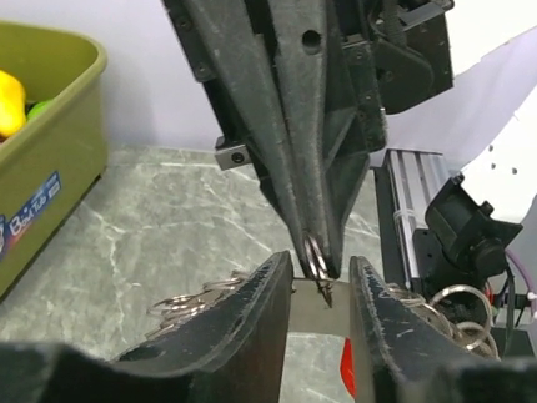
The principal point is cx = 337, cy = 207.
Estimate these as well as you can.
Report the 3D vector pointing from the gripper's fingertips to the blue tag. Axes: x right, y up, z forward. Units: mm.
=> (-303, -3, 300)
